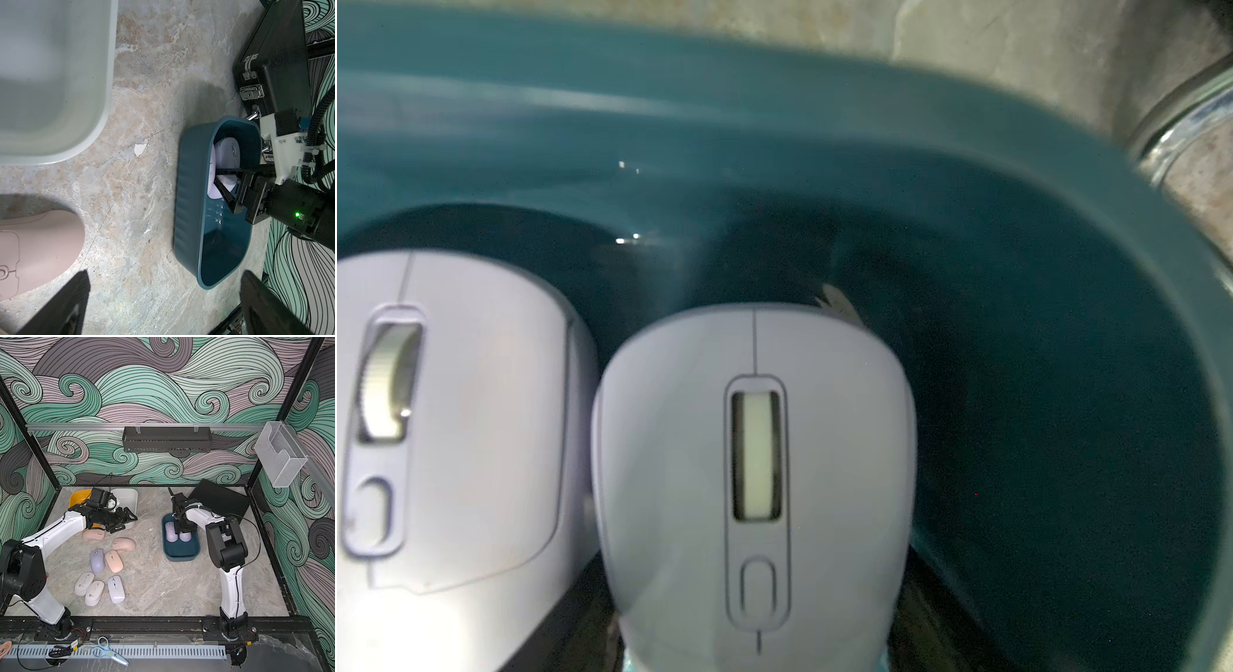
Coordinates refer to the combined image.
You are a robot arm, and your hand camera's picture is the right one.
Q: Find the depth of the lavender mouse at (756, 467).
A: Depth: 6.8 cm.
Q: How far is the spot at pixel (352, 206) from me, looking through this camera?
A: Maybe 6.0 cm.
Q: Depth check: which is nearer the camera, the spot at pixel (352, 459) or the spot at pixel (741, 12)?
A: I'd say the spot at pixel (352, 459).
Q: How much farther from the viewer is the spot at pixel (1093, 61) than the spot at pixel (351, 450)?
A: That's about 4.8 cm.
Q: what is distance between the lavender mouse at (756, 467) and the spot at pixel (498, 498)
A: 4.4 cm or so.
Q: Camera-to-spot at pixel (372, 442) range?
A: Maybe 5.7 cm.
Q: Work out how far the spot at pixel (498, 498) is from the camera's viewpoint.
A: The spot at pixel (498, 498) sits about 6.3 cm away.
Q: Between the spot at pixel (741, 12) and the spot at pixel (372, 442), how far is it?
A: That's roughly 10.5 cm.
